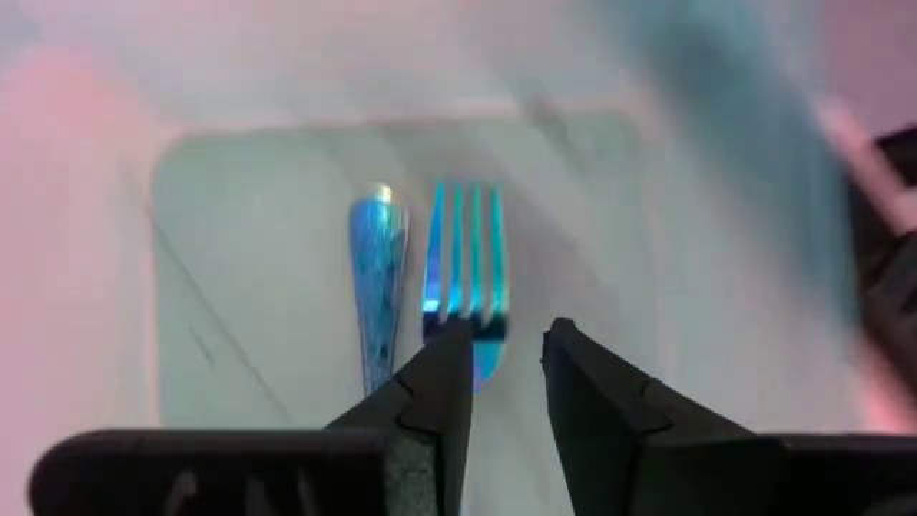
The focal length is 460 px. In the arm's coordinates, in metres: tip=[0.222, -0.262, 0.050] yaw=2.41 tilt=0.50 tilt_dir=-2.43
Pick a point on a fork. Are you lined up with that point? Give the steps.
Fork: pixel (466, 274)
Going straight down, the gripper lands at: (485, 334)
Gap right in the image ≈ -0.006 m
Gap up in the image ≈ 0.019 m
Image right, in the arm's axes = (cos(yaw), sin(yaw)) = (cos(2.41), sin(2.41)) = (-0.744, 0.668)
Image up, in the arm's axes = (-sin(yaw), cos(yaw)) = (-0.668, -0.744)
Move = gap right · image right + gap up · image up = -0.006 · (-0.744, 0.668) + 0.019 · (-0.668, -0.744) = (-0.008, -0.018) m
Goal = tip + move = (0.222, -0.262) + (-0.008, -0.018) = (0.214, -0.280) m
Length of the move = √((-0.008)² + (-0.018)²) = 0.01970 m
Lined up (within 0.02 m)? 0.01970 < 0.02, so yes
